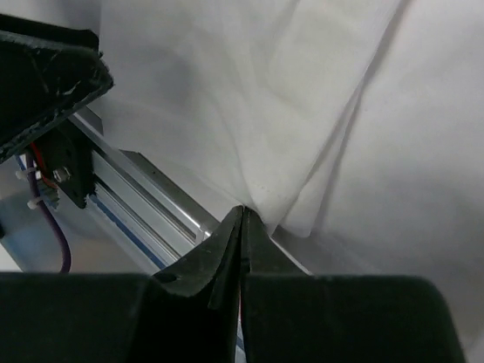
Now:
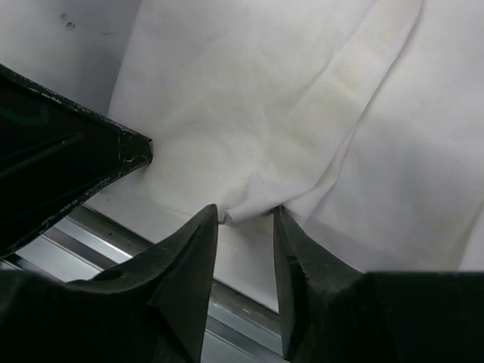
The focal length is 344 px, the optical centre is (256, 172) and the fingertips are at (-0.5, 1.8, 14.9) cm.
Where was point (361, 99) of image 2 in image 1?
[369, 34]
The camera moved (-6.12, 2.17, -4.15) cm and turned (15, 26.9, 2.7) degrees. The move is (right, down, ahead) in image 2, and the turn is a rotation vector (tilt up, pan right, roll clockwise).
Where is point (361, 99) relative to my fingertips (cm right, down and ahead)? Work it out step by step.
Match in image 1: (369, 34)
Lens distortion: small
Without the rotation = (369, 34) rotated by (-15, -26.9, -2.7) degrees = (197, 134)
Disparity in x = 197 - 361 = -164 px
Pixels from centre = 197 - 256 = -59 px
Depth = (focal length * move right - pixels from centre * move ahead) / disparity = (344 * (-6.12) - (-59) * (-4.15)) / (-164) = (-2105.28 - 244.85) / (-164) = -2350.13 / (-164) = 14.3 cm
Right of the camera = (x - centre x) * depth / focal length = (361 - 256) * 14.3 / 344 = 4.4 cm
Down from the camera = (y - centre y) * depth / focal length = (99 - 172) * 14.3 / 344 = -3.0 cm
Offset = (right, down, depth) - fingertips = (4.4, -3.0, 14.3) - (-0.5, 1.8, 14.9) = (4.9, -4.8, -0.6) cm
Would the fingertips close on that exact spot? no
